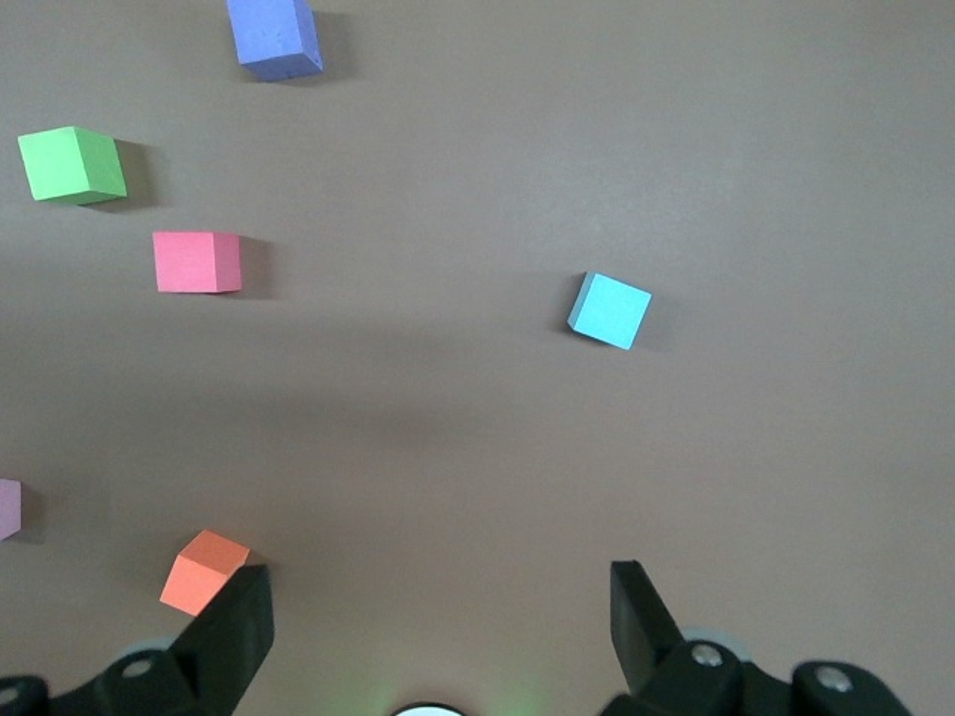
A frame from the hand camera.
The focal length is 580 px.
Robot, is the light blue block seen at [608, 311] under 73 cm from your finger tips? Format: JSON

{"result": true}

